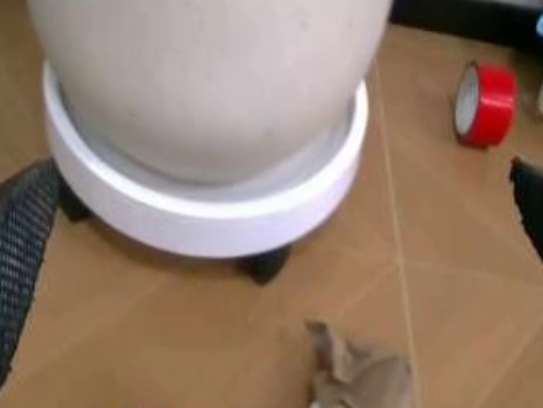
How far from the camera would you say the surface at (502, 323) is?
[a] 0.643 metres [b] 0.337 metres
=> a
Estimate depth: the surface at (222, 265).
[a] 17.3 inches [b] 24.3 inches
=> b
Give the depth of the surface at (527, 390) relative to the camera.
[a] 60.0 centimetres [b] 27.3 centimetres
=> a
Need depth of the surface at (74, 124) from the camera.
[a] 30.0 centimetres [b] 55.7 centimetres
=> b
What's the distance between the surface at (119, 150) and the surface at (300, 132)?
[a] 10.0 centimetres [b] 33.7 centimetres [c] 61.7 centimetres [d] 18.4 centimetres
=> d
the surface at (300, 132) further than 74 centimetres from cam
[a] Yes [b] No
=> b
